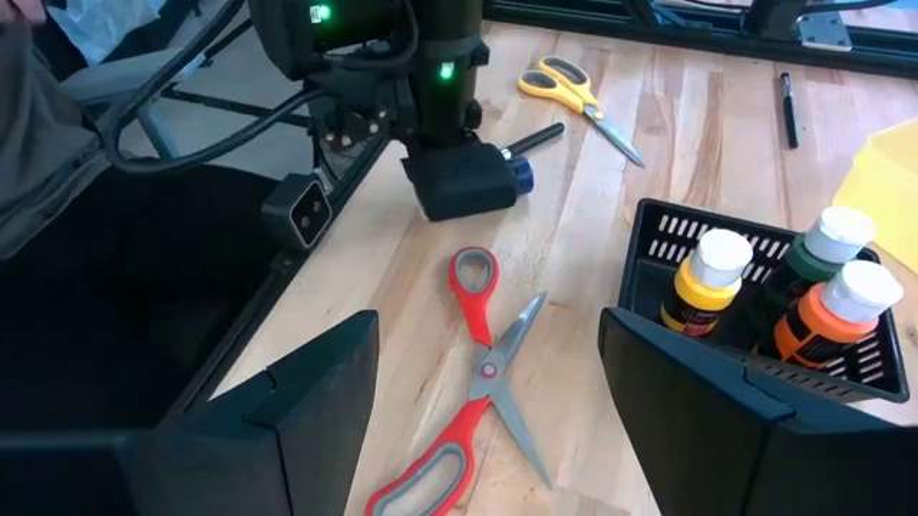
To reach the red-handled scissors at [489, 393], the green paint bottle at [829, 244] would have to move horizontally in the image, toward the left.
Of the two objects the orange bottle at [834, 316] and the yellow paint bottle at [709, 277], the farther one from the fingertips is the orange bottle.
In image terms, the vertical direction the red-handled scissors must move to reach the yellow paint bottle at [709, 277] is up.
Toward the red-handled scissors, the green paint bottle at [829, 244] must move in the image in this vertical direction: down.
